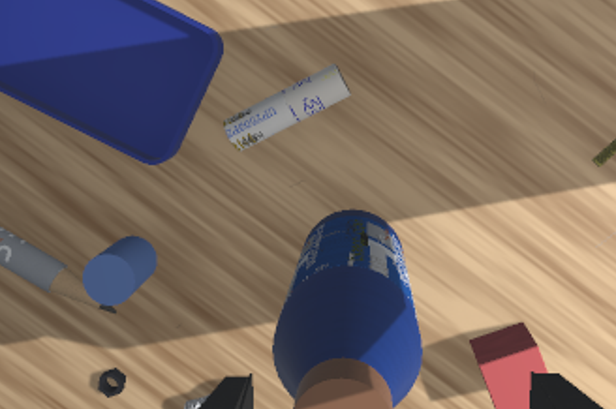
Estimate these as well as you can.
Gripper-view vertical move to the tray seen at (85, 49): up
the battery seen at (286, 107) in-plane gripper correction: left: 4 centimeters and up: 6 centimeters
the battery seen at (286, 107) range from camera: 32 centimeters
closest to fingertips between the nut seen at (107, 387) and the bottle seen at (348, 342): the bottle
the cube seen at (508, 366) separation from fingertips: 18 centimeters
